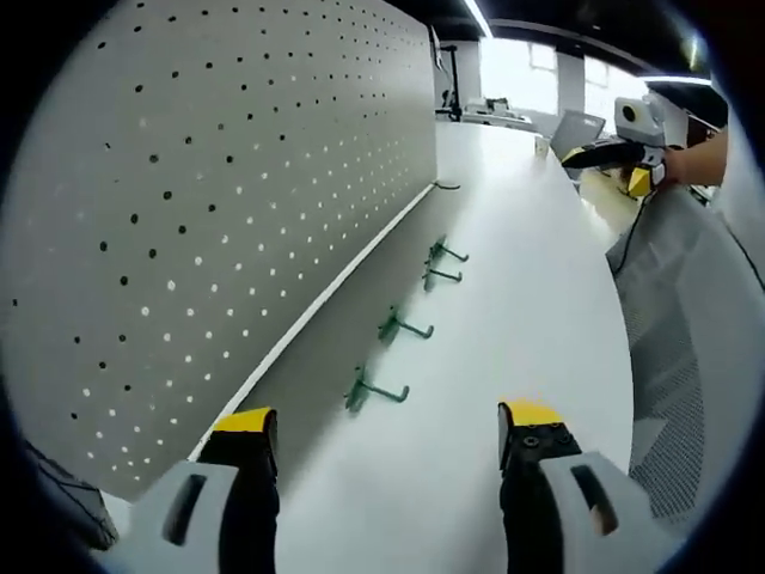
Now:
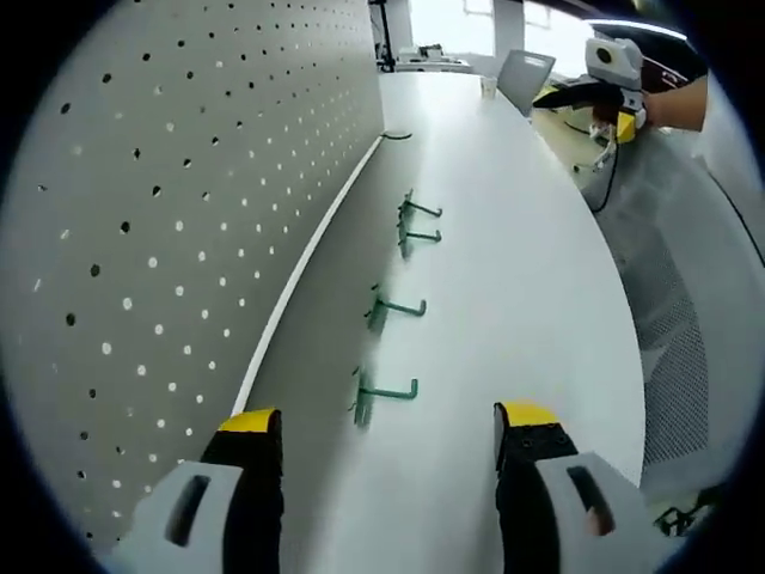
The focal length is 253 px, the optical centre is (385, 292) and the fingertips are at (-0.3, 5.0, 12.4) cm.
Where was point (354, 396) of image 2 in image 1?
[351, 386]
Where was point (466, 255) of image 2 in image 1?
[484, 295]
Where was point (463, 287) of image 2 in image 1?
[470, 322]
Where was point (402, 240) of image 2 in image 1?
[426, 275]
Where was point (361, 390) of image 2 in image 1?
[360, 383]
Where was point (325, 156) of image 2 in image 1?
[376, 194]
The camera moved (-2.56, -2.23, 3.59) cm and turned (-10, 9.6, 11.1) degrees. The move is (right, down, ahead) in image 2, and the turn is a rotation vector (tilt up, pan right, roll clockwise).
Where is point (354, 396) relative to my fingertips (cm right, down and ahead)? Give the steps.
Match in image 1: (351, 386)
Lens distortion: small
Without the rotation = (351, 386) rotated by (10, -9.6, -11.1) degrees = (324, 349)
Parallax in y = 349 - 396 = -47 px
Pixels from centre = 349 - 292 = 57 px
Depth = (focal length · move down - pixels from centre · move ahead) / parallax = (253 · (-2.23) - 57 · 3.59) / (-47) = (-564.19 - 204.63) / (-47) = -768.82 / (-47) = 16.4 cm
Right of the camera ≈ -2.2 cm
Down from the camera ≈ 7.2 cm
From the fingertips = (right, down, depth) - fingertips = (-2.2, 7.2, 16.4) - (-0.3, 5.0, 12.4) = (-1.9, 2.2, 4.0) cm
Between the fingers? no
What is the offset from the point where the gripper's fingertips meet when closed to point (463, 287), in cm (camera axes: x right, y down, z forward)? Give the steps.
Match in image 1: (470, 322)
Lens distortion: small
Without the rotation = (470, 322) rotated by (10, -9.6, -11.1) degrees = (425, 265)
Parallax in x = 425 - 463 = -38 px
Pixels from centre = 425 - 385 = 40 px
Depth = (focal length · move right - pixels from centre · move ahead) / parallax = (253 · (-2.56) - 40 · 3.59) / (-38) = (-647.68 - 143.6) / (-38) = -791.28 / (-38) = 20.8 cm
Right of the camera ≈ 6.6 cm
Down from the camera ≈ -0.4 cm
From the fingertips = (right, down, depth) - fingertips = (6.6, -0.4, 20.8) - (-0.3, 5.0, 12.4) = (6.9, -5.4, 8.4) cm
Between the fingers? no
